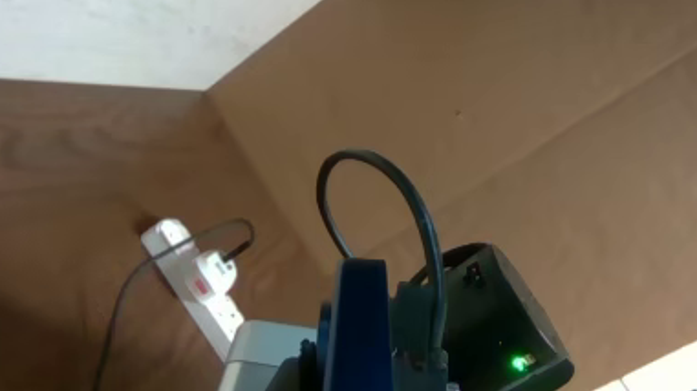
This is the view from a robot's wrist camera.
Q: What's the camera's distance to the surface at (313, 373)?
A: Approximately 8.6 centimetres.
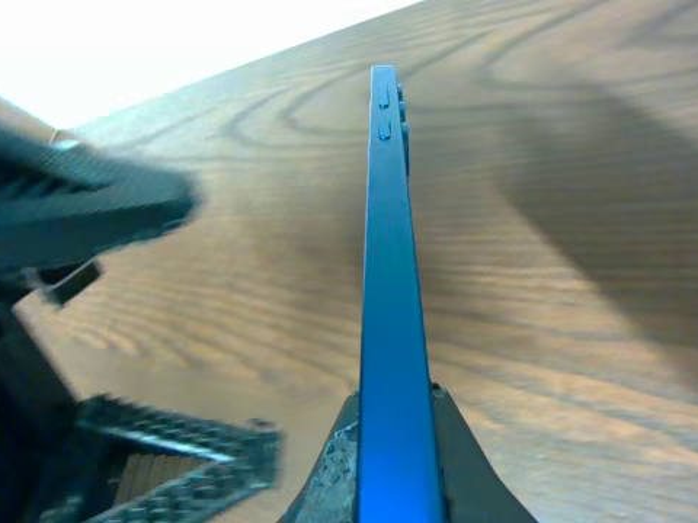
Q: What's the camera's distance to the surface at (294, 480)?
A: Approximately 29.8 centimetres.
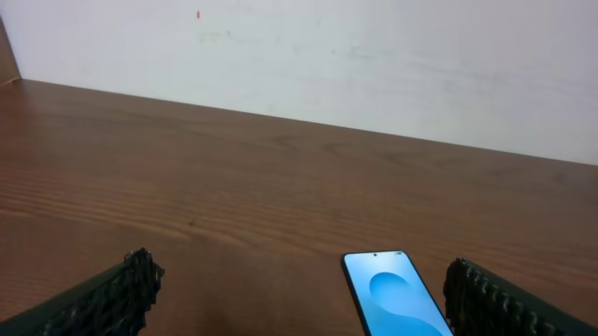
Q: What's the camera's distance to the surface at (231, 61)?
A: Approximately 56.2 centimetres.
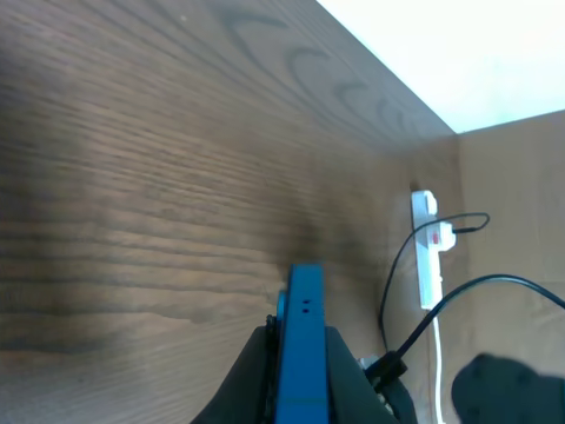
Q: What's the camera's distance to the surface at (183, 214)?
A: Approximately 27.3 centimetres.
